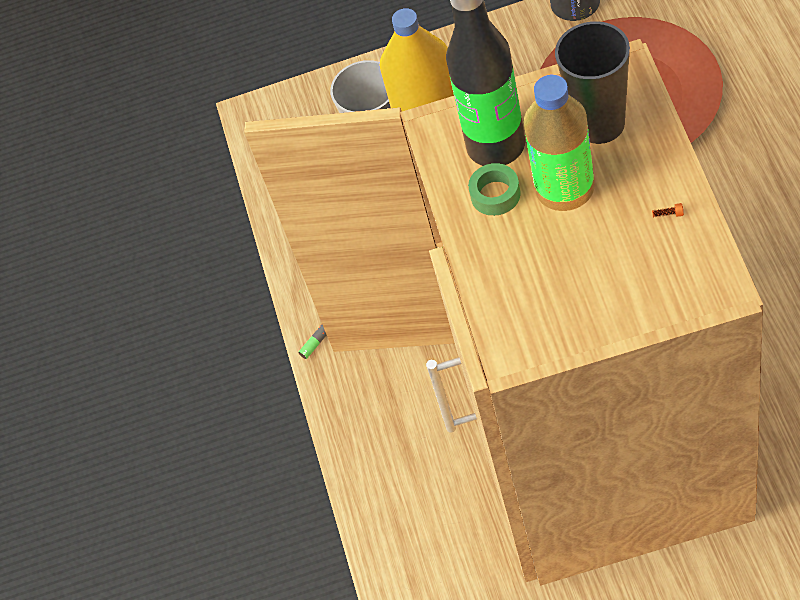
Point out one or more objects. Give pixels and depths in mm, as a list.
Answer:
- bolt (670, 211): 1546 mm
- bottle (559, 146): 1490 mm

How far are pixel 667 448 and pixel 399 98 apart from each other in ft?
1.965

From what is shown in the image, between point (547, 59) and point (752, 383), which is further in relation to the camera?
point (547, 59)

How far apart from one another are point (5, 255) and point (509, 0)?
3.946 feet

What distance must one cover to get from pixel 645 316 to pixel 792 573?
1.606ft

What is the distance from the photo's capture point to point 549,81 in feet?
4.816

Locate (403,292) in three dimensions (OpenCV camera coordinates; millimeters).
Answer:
(4, -9, 1957)

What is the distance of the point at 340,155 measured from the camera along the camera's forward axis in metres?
1.728

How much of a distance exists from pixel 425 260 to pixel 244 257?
1439mm

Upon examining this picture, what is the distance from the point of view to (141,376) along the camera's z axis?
3.186 metres

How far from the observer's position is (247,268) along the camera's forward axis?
3279mm

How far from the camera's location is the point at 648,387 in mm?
1547

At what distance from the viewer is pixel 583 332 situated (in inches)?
59.14

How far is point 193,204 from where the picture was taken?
338.7 cm

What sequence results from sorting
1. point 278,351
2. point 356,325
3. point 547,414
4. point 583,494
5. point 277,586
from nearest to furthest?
point 547,414, point 583,494, point 356,325, point 277,586, point 278,351

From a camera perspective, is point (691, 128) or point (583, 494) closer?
point (583, 494)

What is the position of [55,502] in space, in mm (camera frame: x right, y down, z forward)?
(-648, 381, 3070)

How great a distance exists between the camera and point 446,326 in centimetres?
202.3
